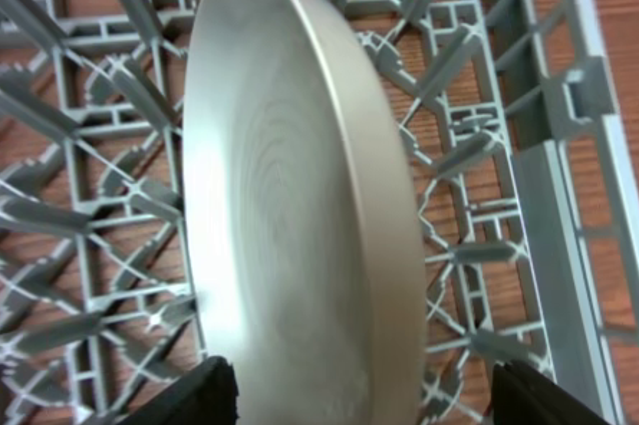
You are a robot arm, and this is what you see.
How far does the hand need to go straight ahead to be even with the plate seen at (308, 270)?
Answer: 0.069 metres
If I wanted my jaws lined up with the plate seen at (308, 270), how far would I slide sideways?
Answer: left 0.020 metres
